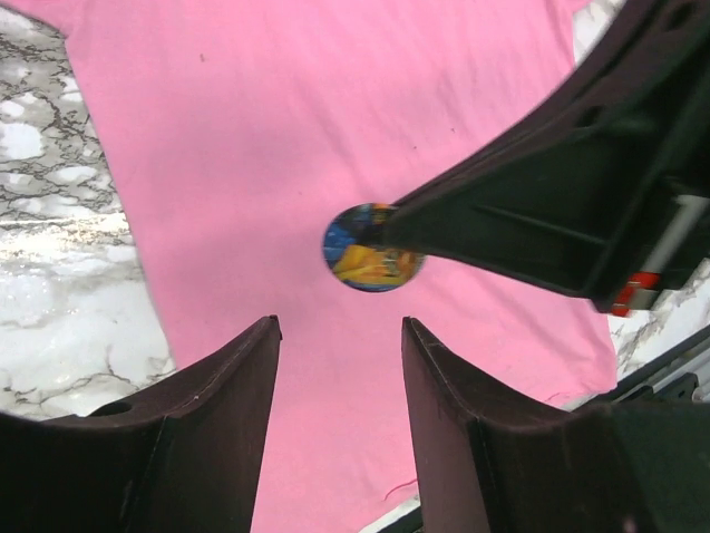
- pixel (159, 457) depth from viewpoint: 6.0 centimetres
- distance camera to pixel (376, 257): 17.7 centimetres
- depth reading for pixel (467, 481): 6.2 centimetres
